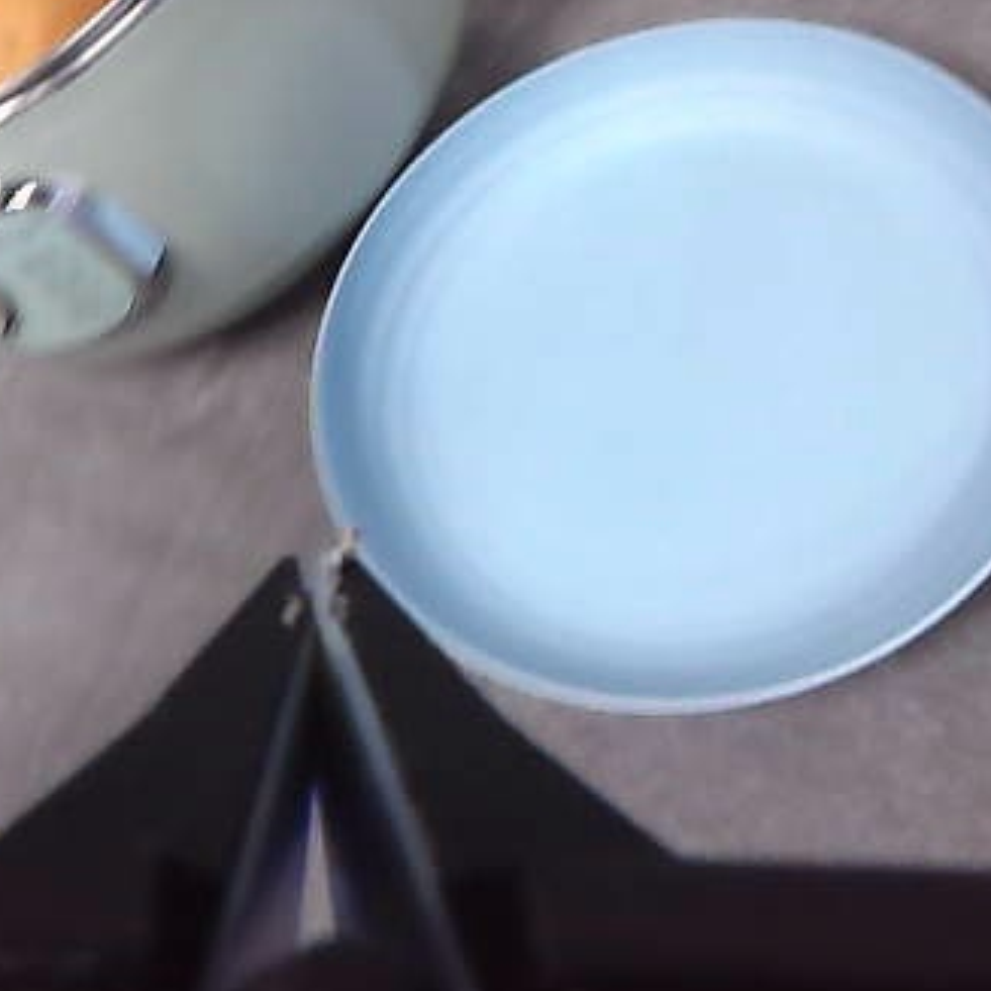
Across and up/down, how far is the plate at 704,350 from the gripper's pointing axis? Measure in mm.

106 mm right, 68 mm down.

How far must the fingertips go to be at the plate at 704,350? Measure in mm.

263 mm.

